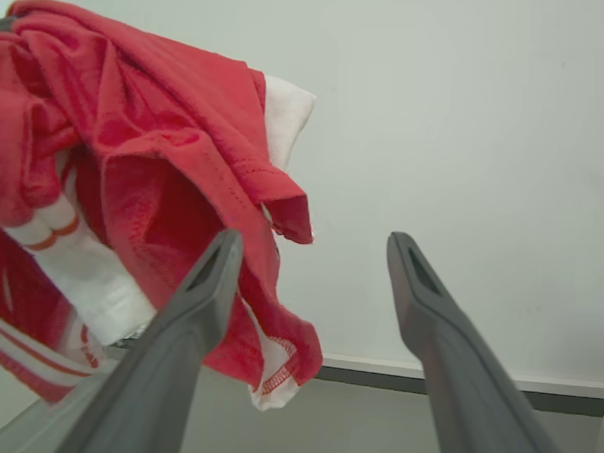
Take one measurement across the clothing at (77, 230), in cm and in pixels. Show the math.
True size ≈ 17.1 cm
Edges: (77, 7), (77, 378)
Size in pixels = 378 - 7 = 371 px
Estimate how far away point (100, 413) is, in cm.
5.7
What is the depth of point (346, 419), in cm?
71.9
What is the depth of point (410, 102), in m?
0.569
